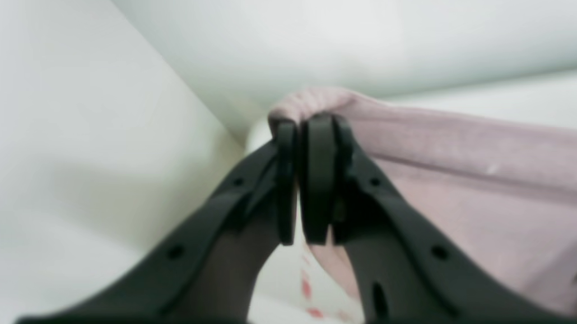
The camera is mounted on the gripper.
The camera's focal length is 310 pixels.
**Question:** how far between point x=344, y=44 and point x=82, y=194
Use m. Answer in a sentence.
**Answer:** My estimate is 0.533 m.

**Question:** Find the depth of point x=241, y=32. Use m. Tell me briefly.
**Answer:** Around 0.615 m.

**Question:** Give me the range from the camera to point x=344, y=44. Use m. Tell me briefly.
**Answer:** Maybe 0.583 m.

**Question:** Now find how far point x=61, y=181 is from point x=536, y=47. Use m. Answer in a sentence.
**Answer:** They're about 0.832 m apart.

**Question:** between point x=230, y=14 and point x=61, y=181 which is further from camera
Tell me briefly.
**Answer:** Looks like point x=230, y=14.

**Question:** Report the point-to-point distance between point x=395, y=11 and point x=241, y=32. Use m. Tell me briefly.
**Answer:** About 0.299 m, straight-line.

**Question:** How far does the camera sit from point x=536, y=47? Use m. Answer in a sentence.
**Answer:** I'd estimate 0.499 m.

